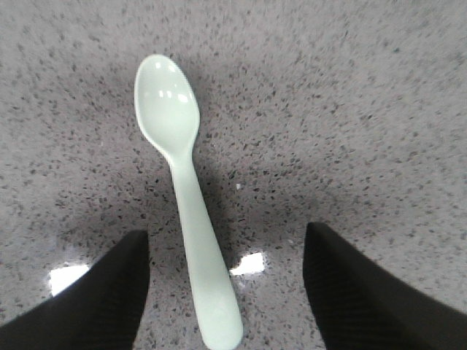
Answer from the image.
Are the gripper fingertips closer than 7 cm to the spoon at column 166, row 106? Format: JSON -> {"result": false}
